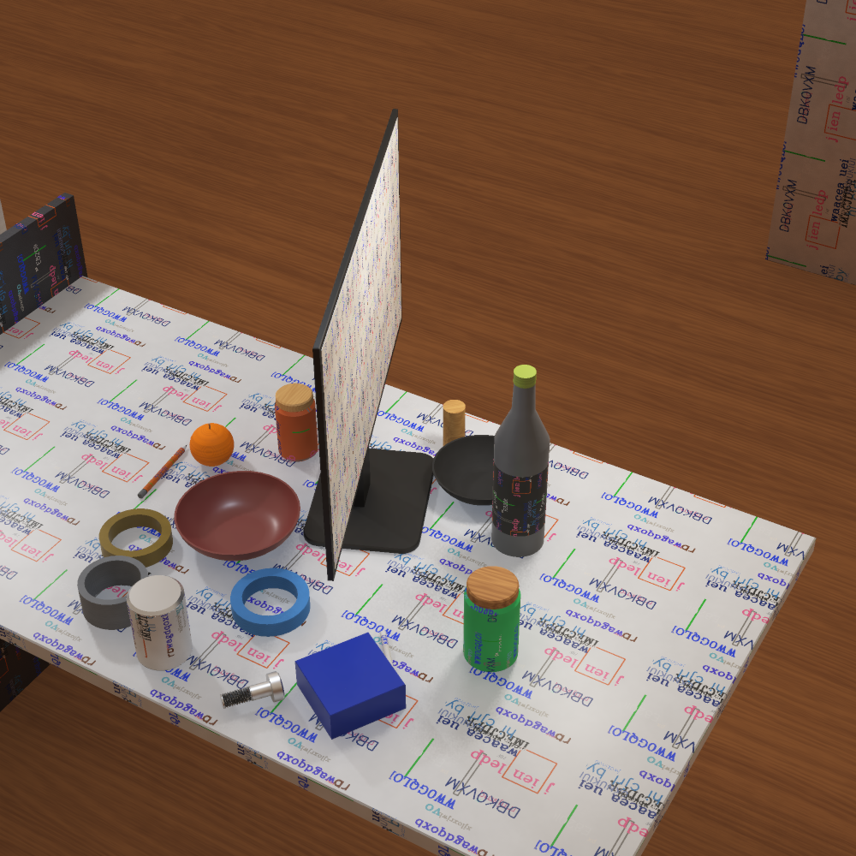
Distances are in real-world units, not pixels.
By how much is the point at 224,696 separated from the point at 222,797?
93.1 cm

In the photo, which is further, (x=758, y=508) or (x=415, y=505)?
(x=758, y=508)

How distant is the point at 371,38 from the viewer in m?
5.322

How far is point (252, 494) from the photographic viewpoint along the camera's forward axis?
2.227m

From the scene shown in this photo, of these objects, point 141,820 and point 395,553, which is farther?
point 141,820

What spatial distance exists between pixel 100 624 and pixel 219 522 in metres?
0.249

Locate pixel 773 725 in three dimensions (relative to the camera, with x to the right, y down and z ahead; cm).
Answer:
(66.3, 57.1, 289.2)

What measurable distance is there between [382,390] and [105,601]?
513mm

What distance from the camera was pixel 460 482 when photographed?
2266 millimetres

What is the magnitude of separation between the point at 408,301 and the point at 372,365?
1.929m

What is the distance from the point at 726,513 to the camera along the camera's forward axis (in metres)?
2.216

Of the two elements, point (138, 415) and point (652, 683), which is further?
point (138, 415)

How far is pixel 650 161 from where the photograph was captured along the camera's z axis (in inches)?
181.98

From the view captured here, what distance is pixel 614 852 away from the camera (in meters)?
1.757

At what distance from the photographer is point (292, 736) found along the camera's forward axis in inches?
74.55

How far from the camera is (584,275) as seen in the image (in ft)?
13.539

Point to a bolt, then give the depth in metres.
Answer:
(256, 692), 1.917 metres

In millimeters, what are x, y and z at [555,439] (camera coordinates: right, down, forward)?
(301, 27, 3572)
